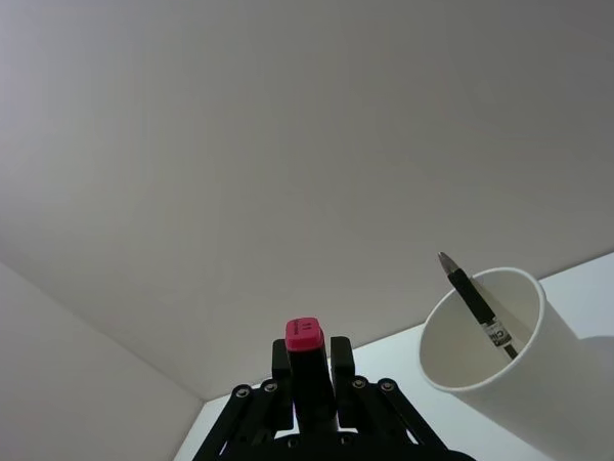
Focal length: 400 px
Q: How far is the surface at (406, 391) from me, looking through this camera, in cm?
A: Depth: 43 cm.
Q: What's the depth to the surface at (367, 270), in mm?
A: 464 mm.
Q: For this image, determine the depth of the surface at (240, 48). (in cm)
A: The depth is 33 cm.
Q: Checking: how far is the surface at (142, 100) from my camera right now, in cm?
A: Approximately 40 cm.
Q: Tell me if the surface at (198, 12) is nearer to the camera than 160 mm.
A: No
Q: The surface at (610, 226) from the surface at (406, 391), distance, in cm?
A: Approximately 25 cm.
